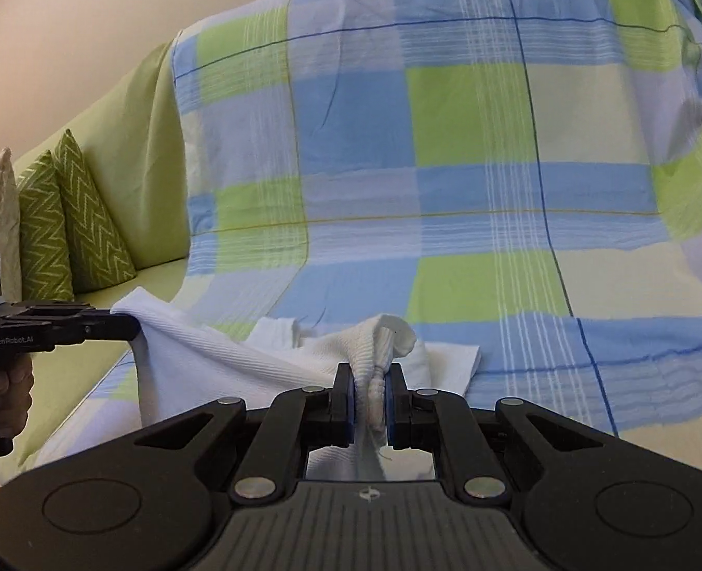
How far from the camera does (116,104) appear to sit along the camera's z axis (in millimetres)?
648

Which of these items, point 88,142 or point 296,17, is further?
point 88,142

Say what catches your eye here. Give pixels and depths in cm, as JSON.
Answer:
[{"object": "checked sheet", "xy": [453, 168], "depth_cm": 51.8}, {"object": "garment", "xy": [250, 355], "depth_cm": 19.0}]

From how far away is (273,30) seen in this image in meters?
0.503

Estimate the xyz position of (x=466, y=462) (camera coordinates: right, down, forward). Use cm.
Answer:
(2.0, 3.2, 6.2)

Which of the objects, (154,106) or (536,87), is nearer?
(536,87)

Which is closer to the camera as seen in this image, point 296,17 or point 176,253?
point 296,17

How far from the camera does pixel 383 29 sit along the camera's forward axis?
474 mm

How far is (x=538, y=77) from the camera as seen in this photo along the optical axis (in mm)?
440

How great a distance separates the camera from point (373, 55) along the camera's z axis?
1.608 feet

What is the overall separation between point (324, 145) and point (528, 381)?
429 millimetres

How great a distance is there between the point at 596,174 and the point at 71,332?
23.95 inches

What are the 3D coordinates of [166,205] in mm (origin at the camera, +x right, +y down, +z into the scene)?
(-390, -167, 739)

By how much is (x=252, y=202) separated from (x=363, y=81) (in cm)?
26.0

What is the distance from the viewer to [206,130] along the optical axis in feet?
1.912

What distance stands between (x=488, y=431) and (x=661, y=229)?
0.495 m

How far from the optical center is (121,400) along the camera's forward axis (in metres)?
0.387

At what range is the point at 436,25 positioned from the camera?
45.7cm
